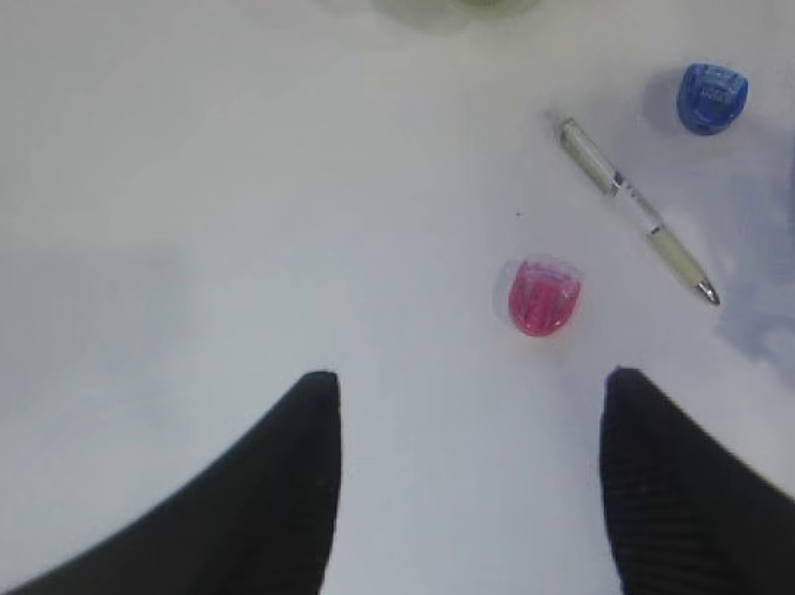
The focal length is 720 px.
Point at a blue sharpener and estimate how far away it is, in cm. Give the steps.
Position in the image: (710, 99)
Edges: (700, 135), (719, 67)
Size in the image = sqrt((719 - 700)^2 + (135 - 67)^2) = 71 px
Real size ≈ 4.1 cm
Distance = focal length * real size / size in the image = 720 * 4.1 / 71 = 41.6 cm
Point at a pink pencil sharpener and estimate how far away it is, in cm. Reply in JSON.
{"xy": [544, 297], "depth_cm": 40.9}
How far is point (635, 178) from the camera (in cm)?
43.8
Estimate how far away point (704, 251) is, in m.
0.43
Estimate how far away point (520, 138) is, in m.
0.44
